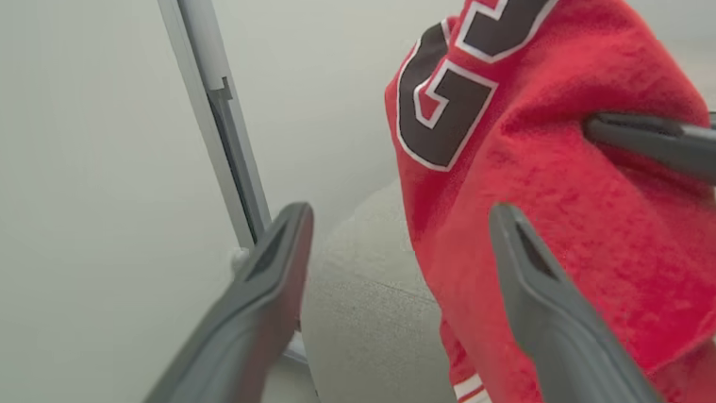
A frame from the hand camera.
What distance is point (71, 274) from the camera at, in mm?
585

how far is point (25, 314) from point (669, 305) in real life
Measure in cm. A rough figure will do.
64

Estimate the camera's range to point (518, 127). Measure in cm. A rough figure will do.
16

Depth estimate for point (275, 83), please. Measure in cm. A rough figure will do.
77

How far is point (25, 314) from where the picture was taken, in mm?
554

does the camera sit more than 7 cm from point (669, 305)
yes

